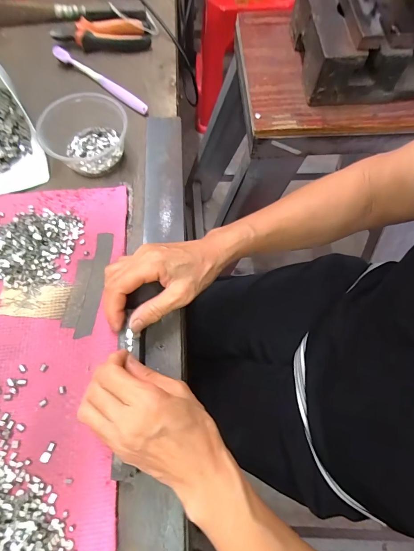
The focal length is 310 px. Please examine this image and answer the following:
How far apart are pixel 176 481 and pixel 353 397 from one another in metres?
0.19

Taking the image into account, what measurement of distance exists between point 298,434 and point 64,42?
2.244ft

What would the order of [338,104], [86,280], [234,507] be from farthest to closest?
[338,104]
[86,280]
[234,507]

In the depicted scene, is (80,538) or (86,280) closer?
(80,538)

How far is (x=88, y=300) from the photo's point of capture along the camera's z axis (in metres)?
0.34

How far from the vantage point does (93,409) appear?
0.25 m

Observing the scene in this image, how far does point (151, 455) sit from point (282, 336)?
0.29m

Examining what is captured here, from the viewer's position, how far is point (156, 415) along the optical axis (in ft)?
0.76

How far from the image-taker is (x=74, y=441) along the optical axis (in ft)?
0.95

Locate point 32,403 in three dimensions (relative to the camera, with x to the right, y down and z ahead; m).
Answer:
(-0.170, 0.125, 0.300)

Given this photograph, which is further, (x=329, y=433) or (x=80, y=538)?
(x=329, y=433)

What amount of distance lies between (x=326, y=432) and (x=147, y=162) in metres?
0.40

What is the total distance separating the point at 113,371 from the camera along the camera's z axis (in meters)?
0.25

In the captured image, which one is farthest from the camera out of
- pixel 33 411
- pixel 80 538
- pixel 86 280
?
pixel 86 280

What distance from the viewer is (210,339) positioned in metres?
0.49

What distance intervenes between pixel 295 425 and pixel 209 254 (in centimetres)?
28.8

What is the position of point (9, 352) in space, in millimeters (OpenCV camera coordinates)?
(-204, 80, 318)

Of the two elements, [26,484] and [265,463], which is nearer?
[26,484]

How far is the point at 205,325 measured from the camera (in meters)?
0.49

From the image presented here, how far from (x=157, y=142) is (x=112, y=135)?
61 millimetres

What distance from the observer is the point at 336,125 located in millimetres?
494

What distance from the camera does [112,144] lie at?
0.41 metres

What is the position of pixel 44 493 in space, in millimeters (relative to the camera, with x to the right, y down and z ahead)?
(-144, 193, 273)
